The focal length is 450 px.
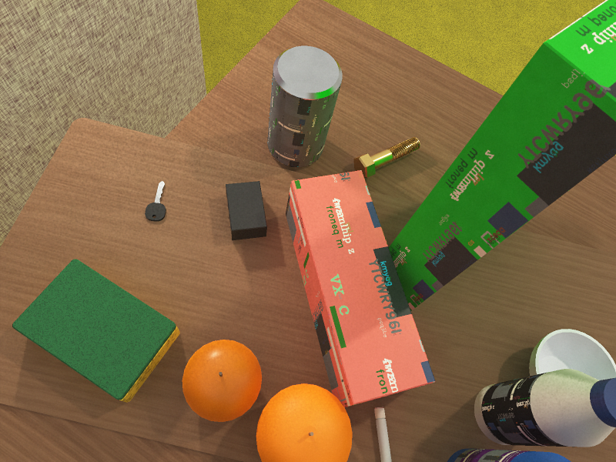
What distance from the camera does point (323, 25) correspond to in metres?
0.618

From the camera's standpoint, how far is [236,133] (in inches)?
20.59

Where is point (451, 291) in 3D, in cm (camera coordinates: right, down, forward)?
(15.2, 6.4, 47.1)

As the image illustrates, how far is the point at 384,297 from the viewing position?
38.4 centimetres

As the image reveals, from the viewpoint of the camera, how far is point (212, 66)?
1515 millimetres

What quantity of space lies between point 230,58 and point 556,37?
4.854 ft

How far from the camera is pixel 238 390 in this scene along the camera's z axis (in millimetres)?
350

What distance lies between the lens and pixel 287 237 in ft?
1.551

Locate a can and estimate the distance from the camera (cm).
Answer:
(302, 104), 41.3 cm

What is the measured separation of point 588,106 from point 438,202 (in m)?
0.131

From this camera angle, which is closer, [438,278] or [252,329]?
[438,278]

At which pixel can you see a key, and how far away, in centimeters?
(156, 206), 46.5 centimeters

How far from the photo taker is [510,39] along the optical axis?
1771mm

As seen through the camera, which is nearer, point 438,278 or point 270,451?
point 270,451

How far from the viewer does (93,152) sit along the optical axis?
485 mm

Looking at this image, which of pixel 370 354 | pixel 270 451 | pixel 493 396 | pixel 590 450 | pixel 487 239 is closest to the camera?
pixel 487 239

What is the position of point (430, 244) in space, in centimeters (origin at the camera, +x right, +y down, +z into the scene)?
(9.9, 1.1, 36.1)

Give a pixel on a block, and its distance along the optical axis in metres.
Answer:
(246,210), 0.452 metres

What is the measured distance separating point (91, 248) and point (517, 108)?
1.290ft

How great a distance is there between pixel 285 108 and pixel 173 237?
172 mm

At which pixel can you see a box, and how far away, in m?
(354, 290), 0.383 m
